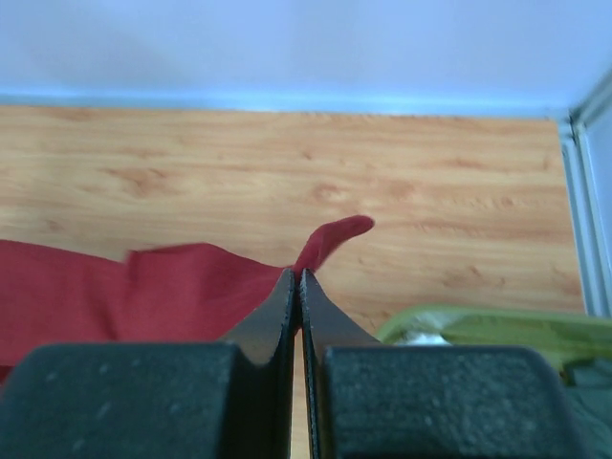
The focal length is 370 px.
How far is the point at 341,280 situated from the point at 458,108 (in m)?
0.356

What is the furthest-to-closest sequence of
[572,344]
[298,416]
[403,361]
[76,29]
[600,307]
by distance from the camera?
[76,29] > [600,307] > [572,344] > [298,416] > [403,361]

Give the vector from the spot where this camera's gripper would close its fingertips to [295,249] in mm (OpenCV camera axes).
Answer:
(-8, 12, 412)

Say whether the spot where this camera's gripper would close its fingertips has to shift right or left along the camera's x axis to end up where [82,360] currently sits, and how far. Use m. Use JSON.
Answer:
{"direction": "left", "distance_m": 0.019}

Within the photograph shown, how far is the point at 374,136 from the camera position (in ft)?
2.019

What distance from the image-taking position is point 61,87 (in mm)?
697

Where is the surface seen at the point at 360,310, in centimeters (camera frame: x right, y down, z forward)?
(8.2, 11.6, 52.0)

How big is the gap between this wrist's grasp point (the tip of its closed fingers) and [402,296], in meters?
0.406

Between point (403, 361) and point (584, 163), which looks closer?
point (403, 361)

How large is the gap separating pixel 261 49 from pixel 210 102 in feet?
0.511

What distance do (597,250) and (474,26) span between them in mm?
362

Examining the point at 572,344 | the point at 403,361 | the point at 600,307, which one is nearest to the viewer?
the point at 403,361

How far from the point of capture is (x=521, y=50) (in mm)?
520

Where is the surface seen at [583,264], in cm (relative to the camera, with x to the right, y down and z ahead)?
(39.5, 5.1, 51.2)

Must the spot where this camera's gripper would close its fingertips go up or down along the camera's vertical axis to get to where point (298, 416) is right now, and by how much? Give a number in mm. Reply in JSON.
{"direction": "down", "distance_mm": 26}

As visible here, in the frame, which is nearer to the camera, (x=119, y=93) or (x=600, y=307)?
(x=600, y=307)

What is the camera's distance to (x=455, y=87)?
23.58 inches

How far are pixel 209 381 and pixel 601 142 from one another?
0.731 m

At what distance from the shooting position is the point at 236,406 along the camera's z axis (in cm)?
3.4

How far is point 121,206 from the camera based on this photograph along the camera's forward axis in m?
0.617

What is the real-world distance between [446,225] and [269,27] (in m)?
0.386

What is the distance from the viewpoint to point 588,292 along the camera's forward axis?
49.8cm

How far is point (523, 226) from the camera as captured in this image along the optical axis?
53.8cm

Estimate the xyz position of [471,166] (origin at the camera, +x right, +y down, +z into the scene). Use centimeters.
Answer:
(26.7, -9.6, 57.9)

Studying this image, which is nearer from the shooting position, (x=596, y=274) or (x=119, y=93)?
(x=596, y=274)

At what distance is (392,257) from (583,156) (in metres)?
0.357

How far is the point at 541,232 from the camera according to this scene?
532 millimetres
